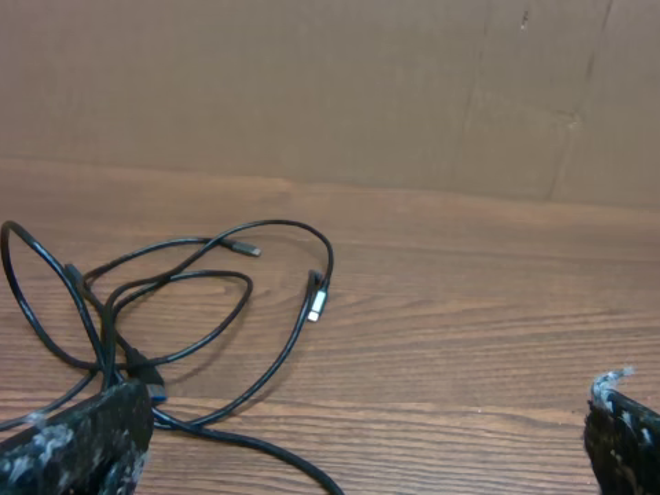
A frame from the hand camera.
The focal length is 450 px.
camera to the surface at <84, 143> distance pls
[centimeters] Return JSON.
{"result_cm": 61}

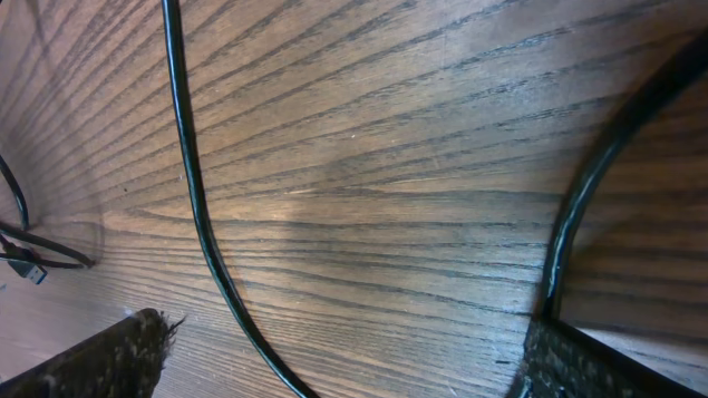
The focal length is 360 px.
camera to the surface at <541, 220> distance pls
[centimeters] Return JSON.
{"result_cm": 9}

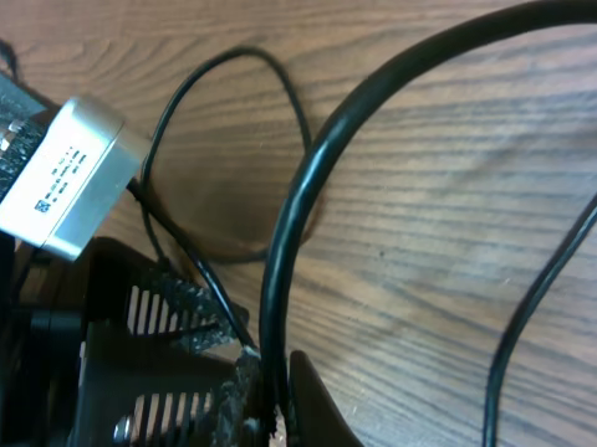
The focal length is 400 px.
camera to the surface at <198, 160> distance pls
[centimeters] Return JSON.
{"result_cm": 25}

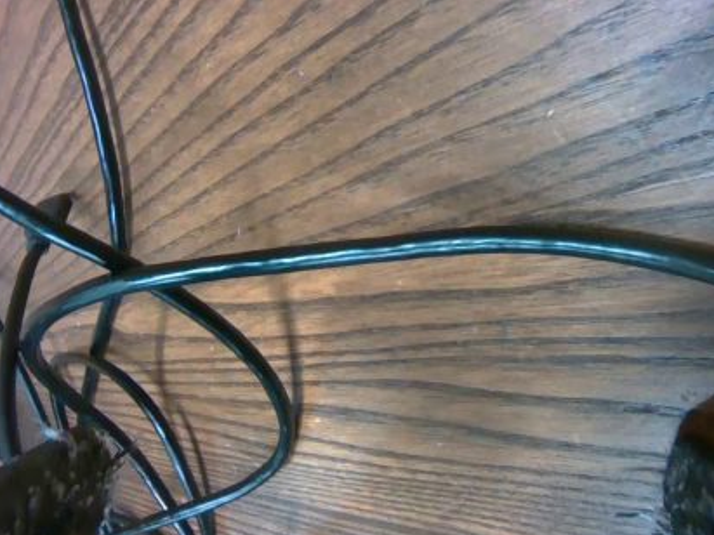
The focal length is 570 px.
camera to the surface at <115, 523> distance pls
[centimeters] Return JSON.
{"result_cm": 29}

